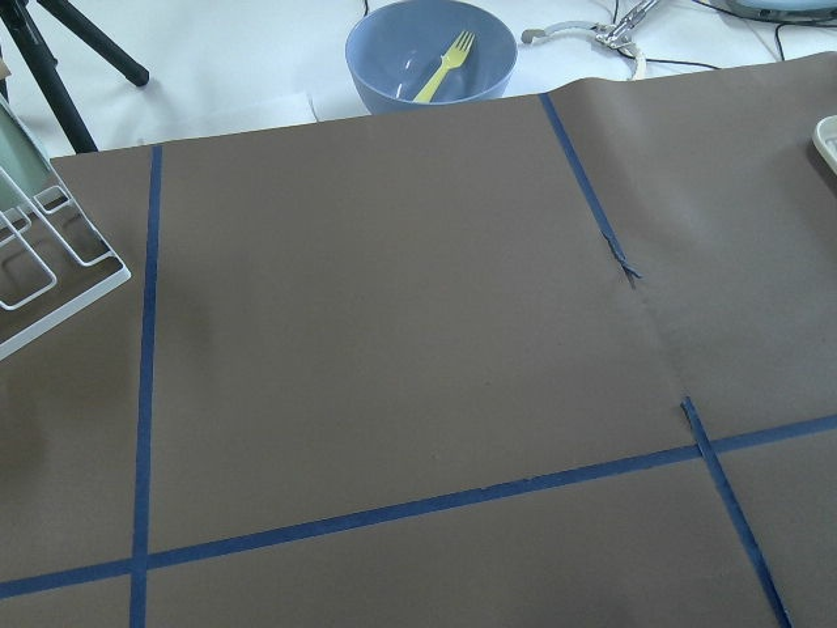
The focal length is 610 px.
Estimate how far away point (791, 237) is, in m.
0.54
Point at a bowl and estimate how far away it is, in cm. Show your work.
Pixel: (396, 46)
Edge pixels: (346, 63), (515, 40)
Apparent span = √((515 − 346)² + (63 − 40)²) = 171 px
Actual span ≈ 19.5 cm
Depth = focal length × actual span / apparent span = 610 × 19.5 / 171 = 69.6 cm
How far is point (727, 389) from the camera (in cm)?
46.6
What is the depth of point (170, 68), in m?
0.81
